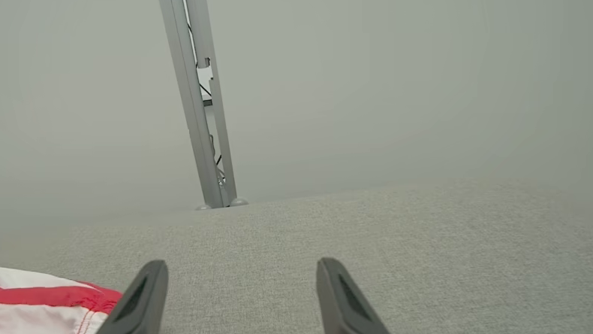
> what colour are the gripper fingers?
The gripper fingers are dark grey.
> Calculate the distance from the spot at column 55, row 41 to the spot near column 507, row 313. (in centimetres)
About 71.1cm apart.
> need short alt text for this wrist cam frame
Open gripper over a grey textured surface
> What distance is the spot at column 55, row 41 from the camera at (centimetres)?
Looks like 60.0cm.
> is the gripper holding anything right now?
No, there's nothing between the fingers.
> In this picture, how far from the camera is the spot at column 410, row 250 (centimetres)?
It's roughly 31.8cm from the lens.
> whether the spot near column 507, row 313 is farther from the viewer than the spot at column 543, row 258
no
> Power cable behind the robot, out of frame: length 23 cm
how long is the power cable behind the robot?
23 cm
